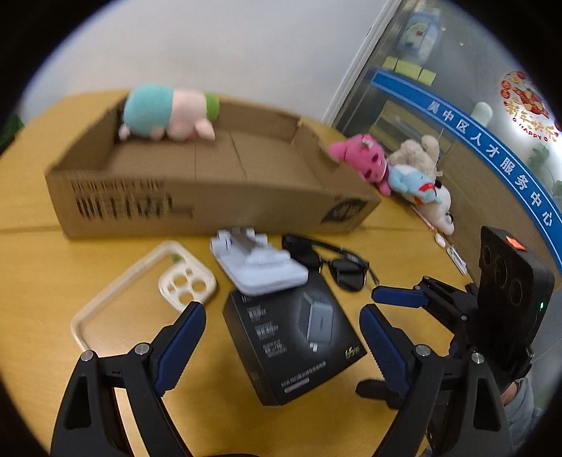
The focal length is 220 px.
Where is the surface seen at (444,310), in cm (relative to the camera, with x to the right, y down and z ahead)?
(13.8, 5.8, 13.8)

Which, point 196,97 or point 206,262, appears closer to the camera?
point 206,262

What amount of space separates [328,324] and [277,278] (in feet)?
0.20

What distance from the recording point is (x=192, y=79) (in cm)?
62.7

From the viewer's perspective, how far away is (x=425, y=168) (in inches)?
22.73

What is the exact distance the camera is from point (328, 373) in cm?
14.3

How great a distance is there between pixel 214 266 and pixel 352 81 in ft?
3.71

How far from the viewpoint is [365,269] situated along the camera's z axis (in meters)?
0.29

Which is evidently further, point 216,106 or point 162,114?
point 216,106

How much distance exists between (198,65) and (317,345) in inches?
37.46

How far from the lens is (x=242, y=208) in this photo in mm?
223

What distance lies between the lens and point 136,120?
25.3 cm

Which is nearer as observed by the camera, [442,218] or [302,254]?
[302,254]

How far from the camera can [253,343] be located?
0.462ft

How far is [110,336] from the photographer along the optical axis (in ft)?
0.41

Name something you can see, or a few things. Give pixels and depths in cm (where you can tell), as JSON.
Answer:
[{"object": "black charger box", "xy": [292, 338], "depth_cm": 15.3}, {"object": "yellow round table", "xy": [35, 211]}, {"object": "open cardboard box", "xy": [211, 200], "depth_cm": 19.8}, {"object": "clear phone case", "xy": [141, 288]}, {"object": "teal-and-pink plush pig", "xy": [165, 113], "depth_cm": 25.4}, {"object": "pink plush", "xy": [365, 158], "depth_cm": 51.5}]

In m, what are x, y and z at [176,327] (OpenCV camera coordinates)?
(-0.047, 0.038, 0.083)

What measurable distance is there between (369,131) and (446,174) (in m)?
0.46
